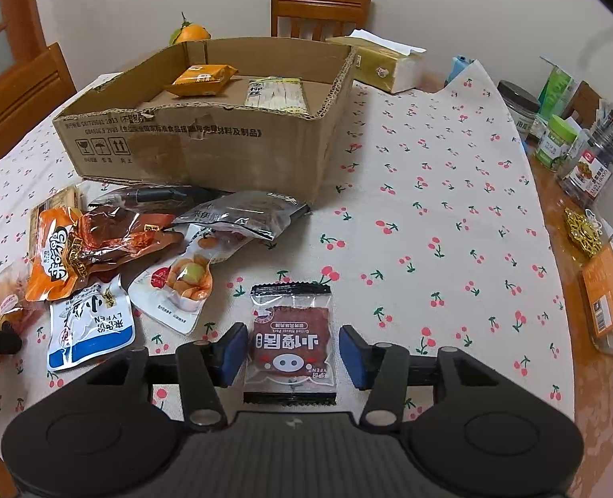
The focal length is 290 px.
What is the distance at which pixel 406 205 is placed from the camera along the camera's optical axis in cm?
23.4

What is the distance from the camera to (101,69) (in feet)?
4.018

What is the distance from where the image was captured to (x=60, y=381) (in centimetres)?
12.7

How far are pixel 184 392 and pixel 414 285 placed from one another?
6.39 inches

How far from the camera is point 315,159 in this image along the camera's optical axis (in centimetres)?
18.5

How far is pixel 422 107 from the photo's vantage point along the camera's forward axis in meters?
0.362

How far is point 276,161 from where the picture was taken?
0.190 metres

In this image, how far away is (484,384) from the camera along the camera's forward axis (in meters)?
0.067

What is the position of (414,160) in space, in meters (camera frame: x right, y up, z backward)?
(0.109, 0.090, -0.276)

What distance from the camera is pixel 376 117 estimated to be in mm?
324

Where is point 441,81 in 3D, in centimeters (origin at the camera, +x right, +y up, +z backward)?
(26.2, 32.4, -46.3)

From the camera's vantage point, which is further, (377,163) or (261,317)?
(377,163)

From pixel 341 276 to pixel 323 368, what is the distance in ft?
0.225

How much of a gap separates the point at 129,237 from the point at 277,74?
0.312 m

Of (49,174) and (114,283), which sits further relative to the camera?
(49,174)

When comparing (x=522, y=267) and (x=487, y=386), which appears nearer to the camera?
(x=487, y=386)

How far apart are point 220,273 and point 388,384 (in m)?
0.141

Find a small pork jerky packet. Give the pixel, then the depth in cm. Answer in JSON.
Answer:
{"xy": [289, 343], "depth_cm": 14.1}

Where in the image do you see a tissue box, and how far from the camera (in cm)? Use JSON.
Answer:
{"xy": [384, 64], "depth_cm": 35.2}
